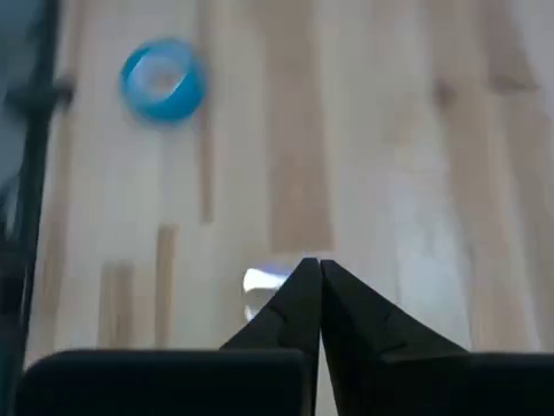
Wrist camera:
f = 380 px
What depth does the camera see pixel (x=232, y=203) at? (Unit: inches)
11.4 in
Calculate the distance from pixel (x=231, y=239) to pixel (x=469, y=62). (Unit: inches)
9.3 in
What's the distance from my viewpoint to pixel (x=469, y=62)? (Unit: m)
0.297 m
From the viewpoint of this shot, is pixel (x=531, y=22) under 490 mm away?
yes
